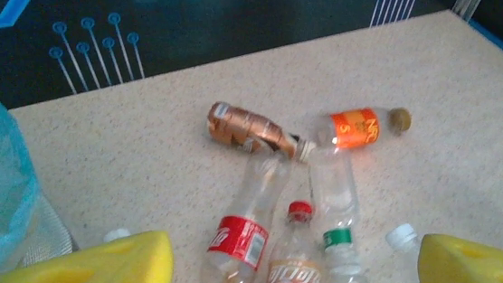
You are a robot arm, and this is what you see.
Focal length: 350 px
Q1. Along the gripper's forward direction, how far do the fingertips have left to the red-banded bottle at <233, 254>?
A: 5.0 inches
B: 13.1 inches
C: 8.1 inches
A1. C

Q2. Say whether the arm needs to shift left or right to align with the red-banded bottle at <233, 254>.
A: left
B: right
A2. A

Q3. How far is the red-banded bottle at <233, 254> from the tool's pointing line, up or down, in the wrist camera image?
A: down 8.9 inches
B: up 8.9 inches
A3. A

